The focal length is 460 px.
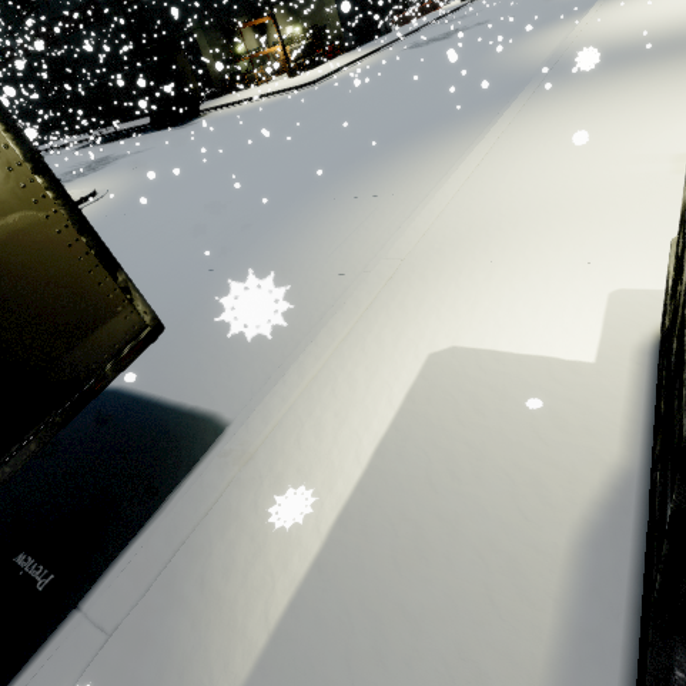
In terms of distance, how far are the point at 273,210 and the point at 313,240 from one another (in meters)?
2.62

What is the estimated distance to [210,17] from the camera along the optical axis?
116 ft

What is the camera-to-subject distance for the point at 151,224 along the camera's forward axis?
12.6m

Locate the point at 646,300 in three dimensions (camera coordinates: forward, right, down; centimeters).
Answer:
(428, 290, -42)

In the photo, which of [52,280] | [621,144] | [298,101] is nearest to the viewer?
[52,280]

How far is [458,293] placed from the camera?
5277 millimetres

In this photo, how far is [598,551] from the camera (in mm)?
2773

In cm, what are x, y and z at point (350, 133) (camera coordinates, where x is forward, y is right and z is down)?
(1461, 24, -689)

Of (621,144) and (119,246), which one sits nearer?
(621,144)

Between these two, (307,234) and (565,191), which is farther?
(307,234)

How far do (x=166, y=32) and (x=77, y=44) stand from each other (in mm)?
11960

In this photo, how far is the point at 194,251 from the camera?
387 inches

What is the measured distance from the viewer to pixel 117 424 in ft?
18.7

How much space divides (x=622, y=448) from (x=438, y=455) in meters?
1.29

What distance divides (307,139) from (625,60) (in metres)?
9.63

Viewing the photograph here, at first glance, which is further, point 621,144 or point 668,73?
point 668,73

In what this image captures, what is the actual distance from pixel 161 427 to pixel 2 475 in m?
2.17

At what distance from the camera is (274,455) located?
163 inches

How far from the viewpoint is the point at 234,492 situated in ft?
13.0

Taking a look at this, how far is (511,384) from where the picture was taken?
3985mm

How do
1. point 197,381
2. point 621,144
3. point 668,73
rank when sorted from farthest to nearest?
point 668,73, point 621,144, point 197,381

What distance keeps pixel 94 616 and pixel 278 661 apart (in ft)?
4.95

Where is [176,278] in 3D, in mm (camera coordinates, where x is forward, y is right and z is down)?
(8901, -3240, -1269)
